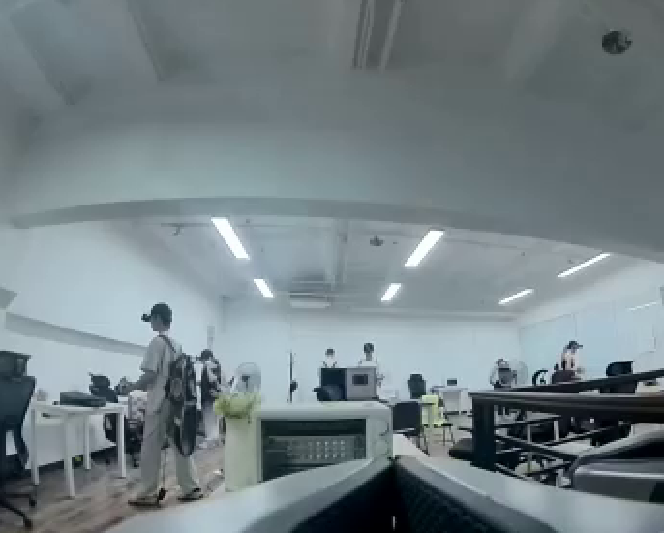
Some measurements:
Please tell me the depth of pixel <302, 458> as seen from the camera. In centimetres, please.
Approximately 88.1 cm

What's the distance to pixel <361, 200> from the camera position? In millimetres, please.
Approximately 1821 mm

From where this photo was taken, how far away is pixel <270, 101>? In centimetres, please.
Approximately 207.7 cm

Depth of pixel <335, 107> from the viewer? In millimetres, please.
Approximately 2078 mm

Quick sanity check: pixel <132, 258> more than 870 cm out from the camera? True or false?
False

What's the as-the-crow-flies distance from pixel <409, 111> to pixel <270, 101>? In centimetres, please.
Approximately 102.0 cm

